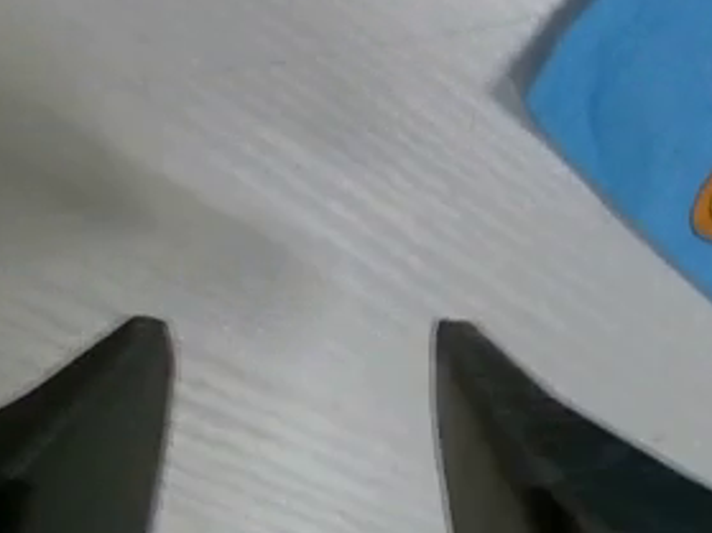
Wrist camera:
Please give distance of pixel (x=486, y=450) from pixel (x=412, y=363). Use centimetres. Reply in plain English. Approximately 8.8 centimeters.
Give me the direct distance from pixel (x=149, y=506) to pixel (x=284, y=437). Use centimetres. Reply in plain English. 5.3 centimeters or so.
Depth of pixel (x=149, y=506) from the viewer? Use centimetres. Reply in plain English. It's about 13.8 centimeters away.
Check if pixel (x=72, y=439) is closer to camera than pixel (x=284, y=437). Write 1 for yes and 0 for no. 1
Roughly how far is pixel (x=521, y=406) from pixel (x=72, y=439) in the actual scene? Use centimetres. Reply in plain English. ~4.6 centimeters
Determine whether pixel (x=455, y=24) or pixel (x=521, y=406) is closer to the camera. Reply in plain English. Pixel (x=521, y=406) is in front.
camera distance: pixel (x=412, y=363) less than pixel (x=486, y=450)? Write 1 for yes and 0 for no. 0
